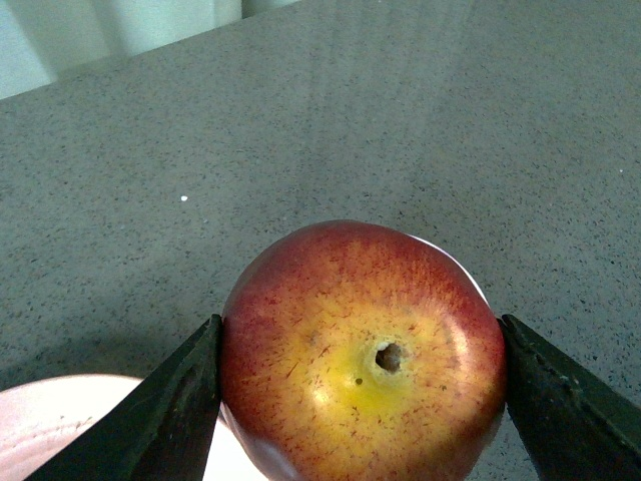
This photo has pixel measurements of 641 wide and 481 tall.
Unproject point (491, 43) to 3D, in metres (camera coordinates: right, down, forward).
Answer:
(0.209, -0.248, 0.484)

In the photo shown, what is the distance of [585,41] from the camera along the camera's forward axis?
1.681ft

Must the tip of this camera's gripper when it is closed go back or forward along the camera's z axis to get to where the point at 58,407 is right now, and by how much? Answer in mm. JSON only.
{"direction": "forward", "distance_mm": 99}

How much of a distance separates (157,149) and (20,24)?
140 mm

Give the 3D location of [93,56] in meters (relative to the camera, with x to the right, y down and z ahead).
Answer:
(-0.220, -0.185, 0.385)

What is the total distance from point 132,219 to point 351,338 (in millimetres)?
258

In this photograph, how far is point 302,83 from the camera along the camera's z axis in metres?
0.400

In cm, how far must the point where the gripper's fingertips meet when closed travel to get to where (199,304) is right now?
18.3

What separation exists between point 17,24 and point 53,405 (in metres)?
0.297

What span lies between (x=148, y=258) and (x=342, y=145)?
188mm

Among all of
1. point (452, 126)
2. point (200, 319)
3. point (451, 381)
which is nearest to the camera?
point (451, 381)

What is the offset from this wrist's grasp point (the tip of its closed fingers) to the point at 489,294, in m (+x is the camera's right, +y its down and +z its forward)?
(0.115, 0.013, 0.189)

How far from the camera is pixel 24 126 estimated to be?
0.332 metres

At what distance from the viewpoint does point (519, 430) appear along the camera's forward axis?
0.294 ft

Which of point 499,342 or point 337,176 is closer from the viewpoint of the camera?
point 499,342

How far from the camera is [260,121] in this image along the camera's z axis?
0.363 meters

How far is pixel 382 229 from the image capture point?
97 millimetres

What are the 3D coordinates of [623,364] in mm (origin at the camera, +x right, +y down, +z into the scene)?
(209, 81, 272)

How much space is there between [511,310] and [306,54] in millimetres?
326

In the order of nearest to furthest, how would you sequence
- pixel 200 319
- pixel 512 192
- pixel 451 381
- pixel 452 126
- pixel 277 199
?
pixel 451 381, pixel 200 319, pixel 277 199, pixel 512 192, pixel 452 126

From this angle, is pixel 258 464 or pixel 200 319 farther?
pixel 200 319

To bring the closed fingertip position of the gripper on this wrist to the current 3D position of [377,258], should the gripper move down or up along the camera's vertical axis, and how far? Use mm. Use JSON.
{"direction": "up", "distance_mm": 19}

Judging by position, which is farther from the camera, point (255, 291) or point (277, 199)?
point (277, 199)

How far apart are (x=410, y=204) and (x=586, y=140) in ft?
0.726

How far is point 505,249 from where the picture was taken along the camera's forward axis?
12.41 inches

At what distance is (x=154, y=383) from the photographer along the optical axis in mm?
74

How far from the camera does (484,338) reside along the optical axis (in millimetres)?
86
